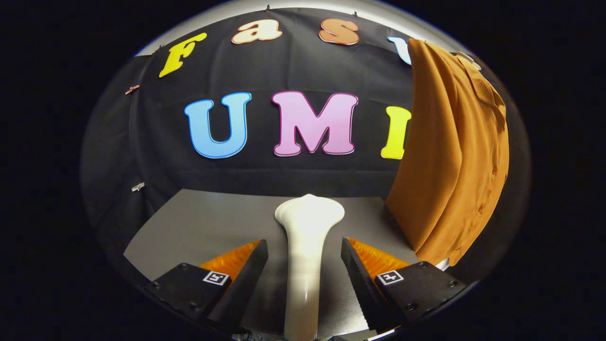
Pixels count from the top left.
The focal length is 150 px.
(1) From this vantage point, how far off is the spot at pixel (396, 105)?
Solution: 64.9 centimetres
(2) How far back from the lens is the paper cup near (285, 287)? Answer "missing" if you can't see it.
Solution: missing
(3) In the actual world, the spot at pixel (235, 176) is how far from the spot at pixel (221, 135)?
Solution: 24.6 centimetres
